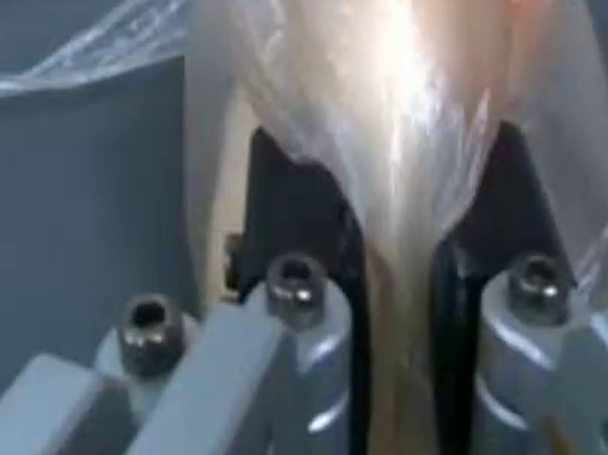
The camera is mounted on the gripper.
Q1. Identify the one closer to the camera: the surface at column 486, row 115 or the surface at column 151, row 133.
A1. the surface at column 486, row 115

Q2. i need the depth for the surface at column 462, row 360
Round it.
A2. about 10 cm

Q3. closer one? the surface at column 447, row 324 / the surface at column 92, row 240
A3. the surface at column 447, row 324

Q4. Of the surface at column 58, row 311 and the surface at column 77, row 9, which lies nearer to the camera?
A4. the surface at column 58, row 311

